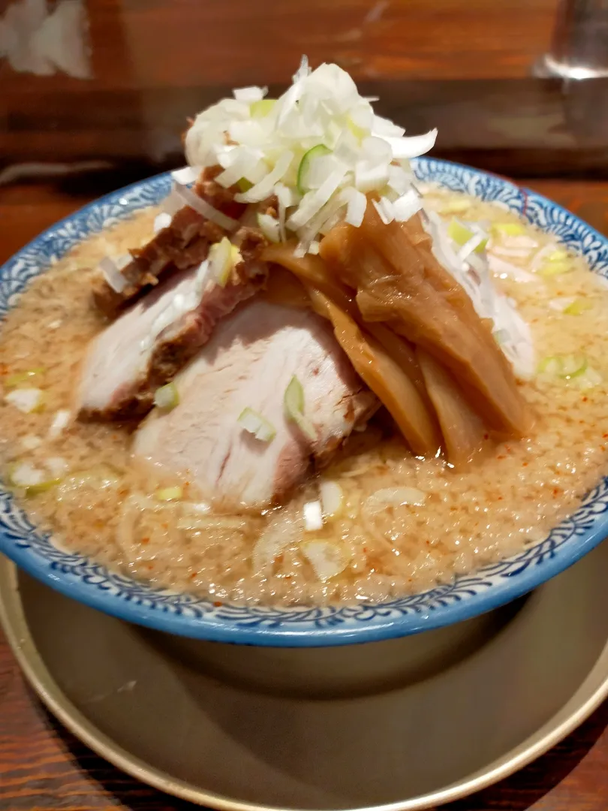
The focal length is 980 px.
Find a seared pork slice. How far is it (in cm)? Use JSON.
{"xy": [257, 387], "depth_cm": 31.2}
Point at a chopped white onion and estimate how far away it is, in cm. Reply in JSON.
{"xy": [300, 134], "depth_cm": 30.4}
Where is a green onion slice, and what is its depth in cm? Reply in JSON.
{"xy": [297, 408], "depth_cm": 30.4}
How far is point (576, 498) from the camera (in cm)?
29.7
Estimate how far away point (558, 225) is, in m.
0.41
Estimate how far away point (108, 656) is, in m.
0.32
